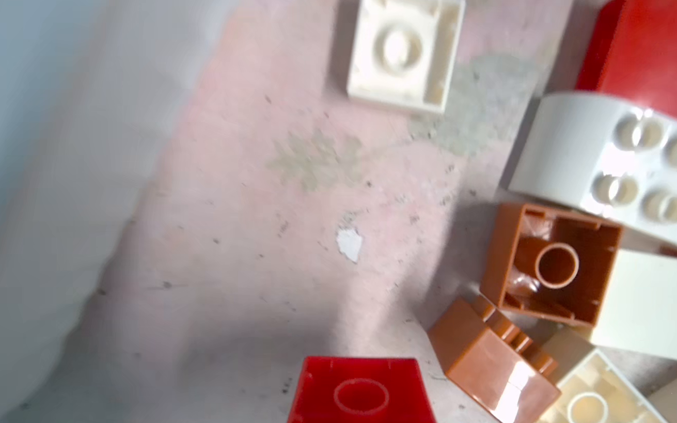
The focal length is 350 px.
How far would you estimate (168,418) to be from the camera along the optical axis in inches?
5.56

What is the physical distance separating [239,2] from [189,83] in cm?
3.1

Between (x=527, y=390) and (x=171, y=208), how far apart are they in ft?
0.446

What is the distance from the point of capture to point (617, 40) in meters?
0.105

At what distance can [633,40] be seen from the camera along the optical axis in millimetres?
105

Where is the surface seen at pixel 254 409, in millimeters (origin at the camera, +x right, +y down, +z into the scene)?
(-34, 76, 138)

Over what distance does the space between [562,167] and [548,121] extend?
1.6cm

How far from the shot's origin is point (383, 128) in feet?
0.416

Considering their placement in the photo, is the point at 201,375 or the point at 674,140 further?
the point at 201,375

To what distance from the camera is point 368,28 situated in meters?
0.117

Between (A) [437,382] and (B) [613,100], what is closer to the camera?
(B) [613,100]

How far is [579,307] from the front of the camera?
0.351 ft

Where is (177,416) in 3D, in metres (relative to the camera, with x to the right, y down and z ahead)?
(-0.066, 0.079, 0.141)

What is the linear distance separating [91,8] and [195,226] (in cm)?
7.7

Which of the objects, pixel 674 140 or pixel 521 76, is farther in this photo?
pixel 521 76

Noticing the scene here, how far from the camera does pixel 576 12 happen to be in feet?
0.392

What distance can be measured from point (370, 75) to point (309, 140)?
0.030 meters

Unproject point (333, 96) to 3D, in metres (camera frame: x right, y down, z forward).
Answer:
(-0.001, -0.037, 0.128)

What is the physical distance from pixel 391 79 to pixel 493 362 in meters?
0.089

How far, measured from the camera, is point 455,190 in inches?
4.96

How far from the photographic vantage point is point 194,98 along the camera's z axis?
5.20 inches
